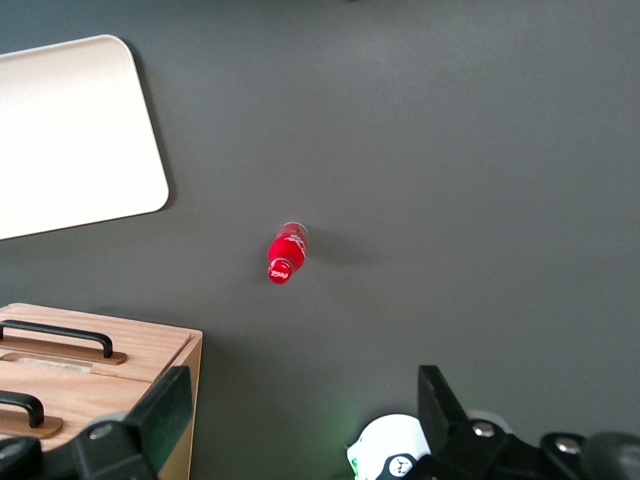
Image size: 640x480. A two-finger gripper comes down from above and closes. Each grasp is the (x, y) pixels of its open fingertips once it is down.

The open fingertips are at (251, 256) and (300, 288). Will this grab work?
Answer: Yes

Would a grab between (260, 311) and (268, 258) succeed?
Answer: No

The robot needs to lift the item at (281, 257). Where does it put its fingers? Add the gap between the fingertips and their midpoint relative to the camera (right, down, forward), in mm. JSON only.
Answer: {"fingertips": [[256, 264], [307, 254]], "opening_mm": 69, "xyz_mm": [-56, 25, 507]}

